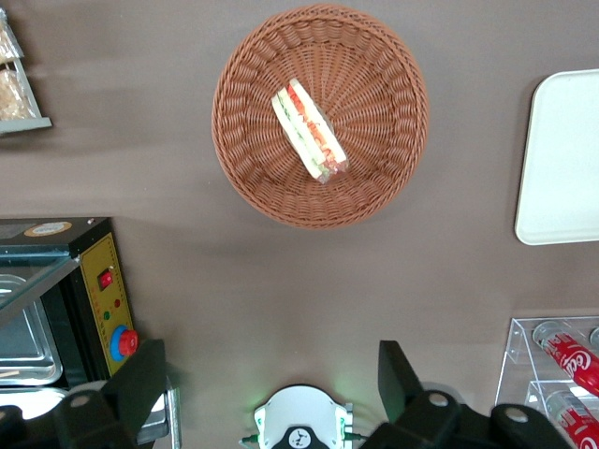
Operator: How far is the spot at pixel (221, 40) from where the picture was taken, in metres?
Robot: It's 0.506 m away.
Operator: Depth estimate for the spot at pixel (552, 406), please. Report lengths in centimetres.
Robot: 66.4 cm.
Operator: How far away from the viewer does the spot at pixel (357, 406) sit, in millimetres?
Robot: Approximately 743 mm.
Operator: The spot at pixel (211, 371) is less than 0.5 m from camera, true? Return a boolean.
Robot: false
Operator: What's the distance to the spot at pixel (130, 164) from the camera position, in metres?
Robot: The spot at pixel (130, 164) sits about 0.569 m away.
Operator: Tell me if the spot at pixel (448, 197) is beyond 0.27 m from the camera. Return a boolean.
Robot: true
